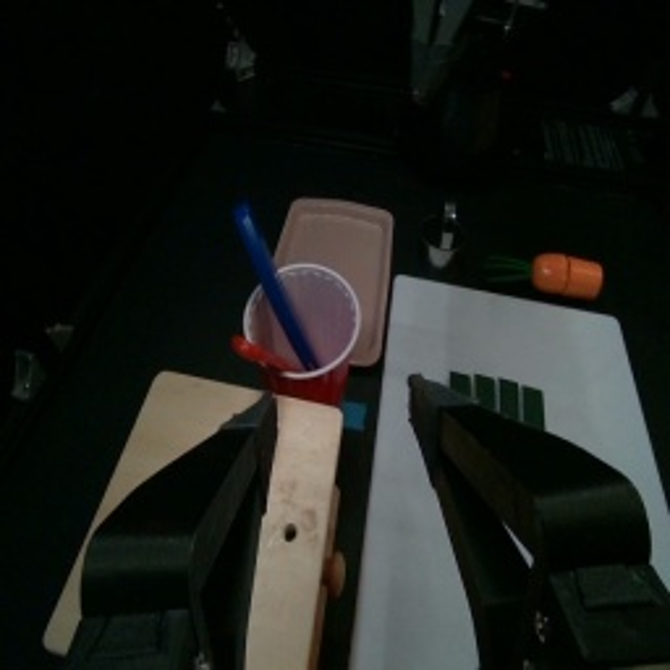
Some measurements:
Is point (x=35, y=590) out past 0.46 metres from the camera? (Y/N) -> N.
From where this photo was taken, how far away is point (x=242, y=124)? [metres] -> 0.663 metres.
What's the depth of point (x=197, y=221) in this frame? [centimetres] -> 55.7 centimetres.
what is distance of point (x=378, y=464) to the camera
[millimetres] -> 382 millimetres.
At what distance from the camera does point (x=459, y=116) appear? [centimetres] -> 57.0 centimetres.
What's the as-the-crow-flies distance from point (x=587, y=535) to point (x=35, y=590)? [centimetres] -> 41.0 centimetres.
